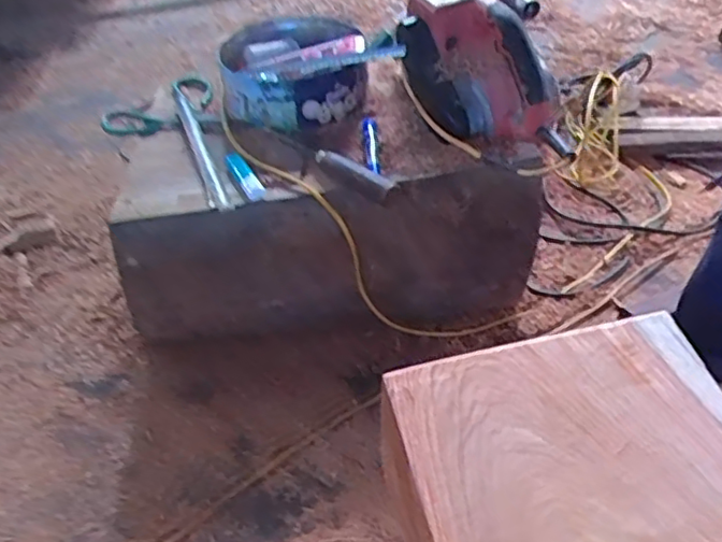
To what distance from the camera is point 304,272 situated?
915 mm

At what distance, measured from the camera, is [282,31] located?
42.73 inches

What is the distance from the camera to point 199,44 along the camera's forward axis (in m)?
1.742

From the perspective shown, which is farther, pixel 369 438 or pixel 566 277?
pixel 566 277

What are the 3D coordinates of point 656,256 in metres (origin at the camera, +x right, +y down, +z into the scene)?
(0.494, -0.024, 1.127)

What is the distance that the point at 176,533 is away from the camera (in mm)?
794

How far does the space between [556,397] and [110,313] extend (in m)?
0.747

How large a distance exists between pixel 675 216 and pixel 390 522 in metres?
0.773

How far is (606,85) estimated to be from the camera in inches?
57.15

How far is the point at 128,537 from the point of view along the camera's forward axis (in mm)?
791

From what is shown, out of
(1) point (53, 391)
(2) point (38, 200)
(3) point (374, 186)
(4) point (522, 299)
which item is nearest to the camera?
(3) point (374, 186)

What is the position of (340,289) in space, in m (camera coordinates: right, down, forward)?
(-0.030, 0.027, 0.952)

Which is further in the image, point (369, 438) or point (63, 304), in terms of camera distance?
point (63, 304)

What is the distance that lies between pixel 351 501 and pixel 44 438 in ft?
1.364

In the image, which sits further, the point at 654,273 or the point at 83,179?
the point at 83,179

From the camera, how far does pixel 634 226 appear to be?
1182mm

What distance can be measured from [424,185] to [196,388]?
424 millimetres

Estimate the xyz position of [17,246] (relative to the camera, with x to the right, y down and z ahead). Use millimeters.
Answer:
(-570, -40, 1121)

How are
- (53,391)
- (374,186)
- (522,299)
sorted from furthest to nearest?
(522,299)
(53,391)
(374,186)

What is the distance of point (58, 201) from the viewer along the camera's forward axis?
4.104 ft

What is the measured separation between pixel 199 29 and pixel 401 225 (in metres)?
1.191

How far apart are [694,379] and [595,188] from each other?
77.8 cm

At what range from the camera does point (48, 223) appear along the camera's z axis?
1195mm
